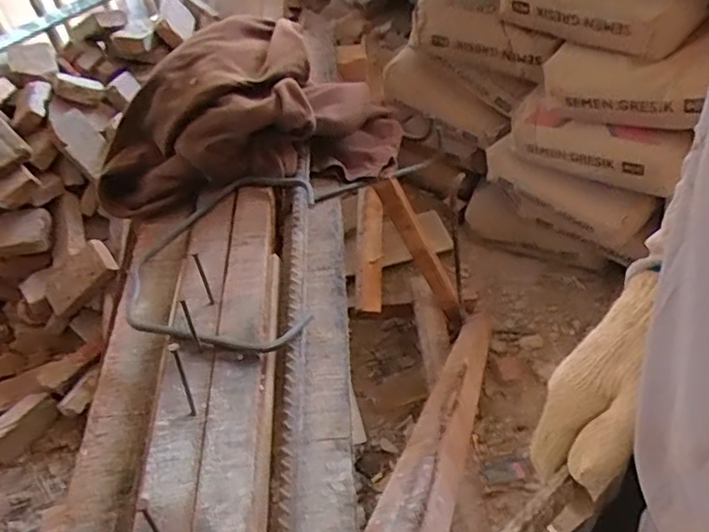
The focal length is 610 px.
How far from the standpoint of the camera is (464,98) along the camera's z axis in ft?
4.685

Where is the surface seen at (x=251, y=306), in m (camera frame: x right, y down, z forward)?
(-0.085, 0.033, 0.504)

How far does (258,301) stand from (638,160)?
944 millimetres

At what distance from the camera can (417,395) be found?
1422 millimetres

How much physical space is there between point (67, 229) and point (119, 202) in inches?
36.74

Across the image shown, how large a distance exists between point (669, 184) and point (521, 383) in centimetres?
53.5

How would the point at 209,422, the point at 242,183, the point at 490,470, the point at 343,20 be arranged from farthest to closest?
the point at 343,20, the point at 490,470, the point at 242,183, the point at 209,422

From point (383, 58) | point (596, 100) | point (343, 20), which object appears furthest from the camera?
point (343, 20)

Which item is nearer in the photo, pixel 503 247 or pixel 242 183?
pixel 242 183

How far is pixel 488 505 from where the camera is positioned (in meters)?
1.242

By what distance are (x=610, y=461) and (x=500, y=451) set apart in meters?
1.023

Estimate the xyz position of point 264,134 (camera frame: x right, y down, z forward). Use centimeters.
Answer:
(-8.4, -12.3, 57.9)

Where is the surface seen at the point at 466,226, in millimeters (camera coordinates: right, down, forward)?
(297, -103, 1624)

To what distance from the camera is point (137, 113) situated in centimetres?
63.6

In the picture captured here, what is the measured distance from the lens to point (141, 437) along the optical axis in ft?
1.502

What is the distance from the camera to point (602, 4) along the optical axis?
3.524ft

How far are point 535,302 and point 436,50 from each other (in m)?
0.670

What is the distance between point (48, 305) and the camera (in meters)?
1.410

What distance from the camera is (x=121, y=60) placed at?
1599 millimetres

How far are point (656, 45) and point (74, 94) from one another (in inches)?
49.28

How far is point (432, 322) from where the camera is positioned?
1.279 metres

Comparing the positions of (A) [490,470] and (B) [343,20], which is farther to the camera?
(B) [343,20]

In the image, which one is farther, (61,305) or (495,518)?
(61,305)
